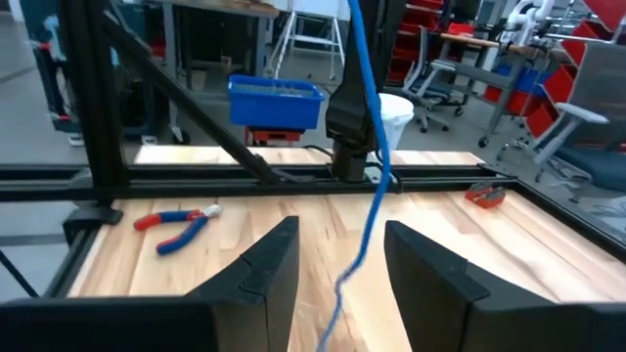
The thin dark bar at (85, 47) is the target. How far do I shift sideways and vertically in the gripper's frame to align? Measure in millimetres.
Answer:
left by 259, up by 69
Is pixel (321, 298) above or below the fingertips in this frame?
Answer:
below
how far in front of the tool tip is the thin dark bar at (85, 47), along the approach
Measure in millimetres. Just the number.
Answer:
270
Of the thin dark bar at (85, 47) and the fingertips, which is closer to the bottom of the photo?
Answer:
the fingertips
